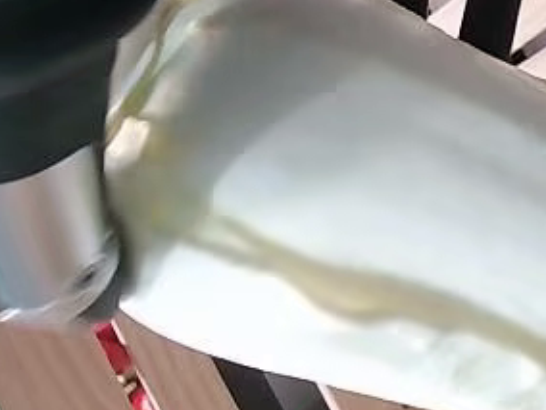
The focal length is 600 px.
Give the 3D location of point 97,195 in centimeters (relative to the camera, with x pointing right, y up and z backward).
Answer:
(-2.2, 0.1, -8.1)

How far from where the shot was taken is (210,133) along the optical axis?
9.3 centimetres

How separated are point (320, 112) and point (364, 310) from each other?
0.033 meters

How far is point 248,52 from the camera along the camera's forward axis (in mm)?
94

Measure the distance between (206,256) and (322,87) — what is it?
3.1 centimetres

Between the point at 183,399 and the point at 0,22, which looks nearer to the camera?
the point at 0,22

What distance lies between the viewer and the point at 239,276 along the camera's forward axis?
0.097 m

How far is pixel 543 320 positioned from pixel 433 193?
0.032m

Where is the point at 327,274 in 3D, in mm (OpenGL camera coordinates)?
(9, -11, -97)

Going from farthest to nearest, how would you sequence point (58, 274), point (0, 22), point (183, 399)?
point (183, 399), point (58, 274), point (0, 22)

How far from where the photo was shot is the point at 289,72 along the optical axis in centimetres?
9.4

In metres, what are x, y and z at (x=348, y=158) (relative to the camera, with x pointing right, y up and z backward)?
(0.012, 0.007, -0.095)

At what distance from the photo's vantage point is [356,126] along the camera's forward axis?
9.5 cm

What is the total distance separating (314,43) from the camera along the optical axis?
0.094 metres

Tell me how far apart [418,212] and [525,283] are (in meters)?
0.024

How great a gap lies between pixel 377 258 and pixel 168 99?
0.041 m

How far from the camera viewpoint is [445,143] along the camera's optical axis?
0.095 meters

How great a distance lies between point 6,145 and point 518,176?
7.5cm

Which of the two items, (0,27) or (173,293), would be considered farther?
(173,293)

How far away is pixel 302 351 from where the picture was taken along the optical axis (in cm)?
10.2

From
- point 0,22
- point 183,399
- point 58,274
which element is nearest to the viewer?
point 0,22

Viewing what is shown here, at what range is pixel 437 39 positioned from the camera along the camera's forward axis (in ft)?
0.320
